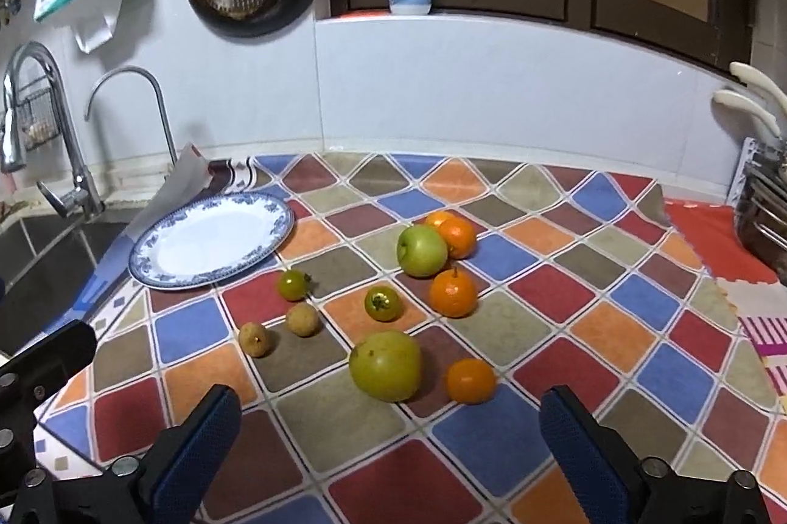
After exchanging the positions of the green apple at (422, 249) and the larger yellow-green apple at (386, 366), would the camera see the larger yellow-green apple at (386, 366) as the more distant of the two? yes
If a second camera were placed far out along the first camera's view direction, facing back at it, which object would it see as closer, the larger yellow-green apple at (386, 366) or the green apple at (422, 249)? the green apple
